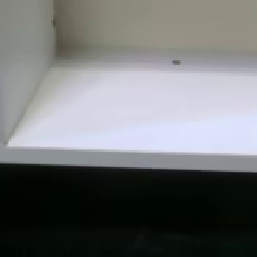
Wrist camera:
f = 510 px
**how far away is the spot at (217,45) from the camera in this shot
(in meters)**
I'd say 0.481 m.

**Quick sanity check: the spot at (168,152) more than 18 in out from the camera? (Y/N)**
N.

